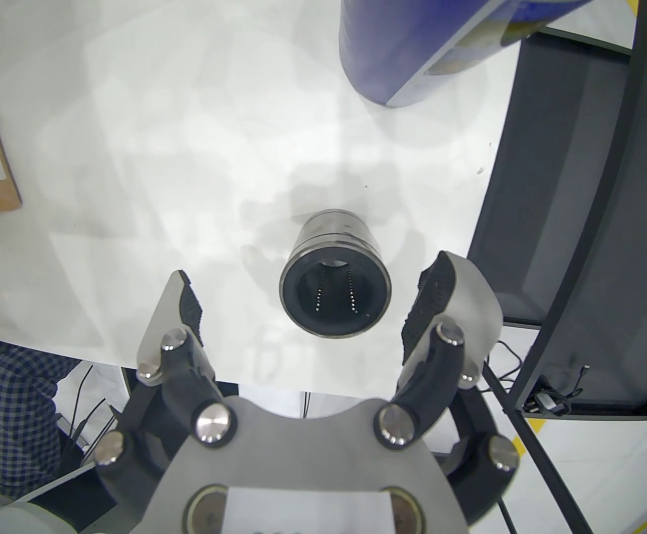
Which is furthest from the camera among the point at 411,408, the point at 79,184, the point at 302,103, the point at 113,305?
the point at 113,305

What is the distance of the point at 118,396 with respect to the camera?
24.76 inches

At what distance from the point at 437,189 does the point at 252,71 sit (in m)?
0.13

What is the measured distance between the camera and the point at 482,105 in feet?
0.43

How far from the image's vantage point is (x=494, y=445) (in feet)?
0.20

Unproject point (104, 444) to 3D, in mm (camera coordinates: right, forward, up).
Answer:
(-57, 60, -51)

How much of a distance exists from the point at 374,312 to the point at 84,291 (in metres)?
0.27

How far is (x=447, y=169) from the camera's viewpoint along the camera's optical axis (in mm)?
145

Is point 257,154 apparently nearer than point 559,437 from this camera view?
Yes

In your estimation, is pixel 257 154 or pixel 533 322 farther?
pixel 533 322

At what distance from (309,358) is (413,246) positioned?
0.437 ft

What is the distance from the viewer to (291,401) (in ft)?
1.95

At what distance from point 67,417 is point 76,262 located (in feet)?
6.53

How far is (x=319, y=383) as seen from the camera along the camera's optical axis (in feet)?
0.75

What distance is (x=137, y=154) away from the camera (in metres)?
0.16

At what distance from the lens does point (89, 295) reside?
0.713 ft

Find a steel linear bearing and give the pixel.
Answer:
[333, 272]

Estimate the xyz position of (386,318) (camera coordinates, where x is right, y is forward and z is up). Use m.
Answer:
(0.057, 0.191, -0.049)
